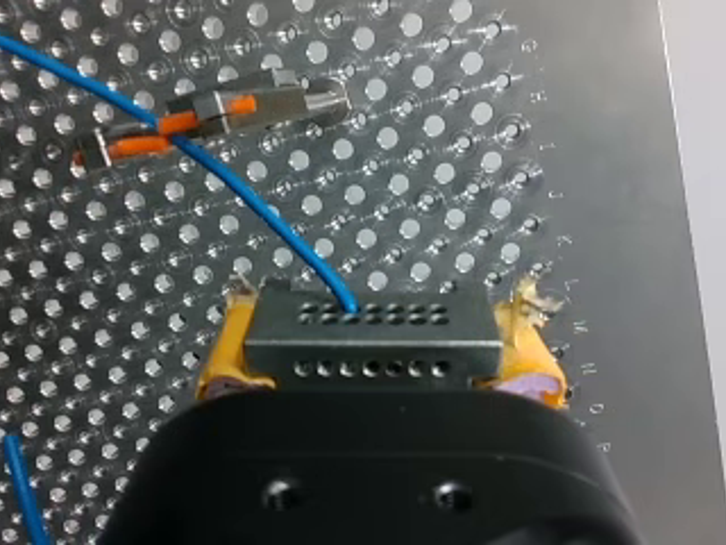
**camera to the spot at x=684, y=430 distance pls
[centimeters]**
Estimated at 31.0 centimetres.

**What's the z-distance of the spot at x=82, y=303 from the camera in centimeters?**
Approximately 33.7 centimetres.

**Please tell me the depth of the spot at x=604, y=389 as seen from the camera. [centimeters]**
Around 30.9 centimetres.

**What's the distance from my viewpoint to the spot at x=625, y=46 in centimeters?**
Roughly 26.8 centimetres from the viewpoint.

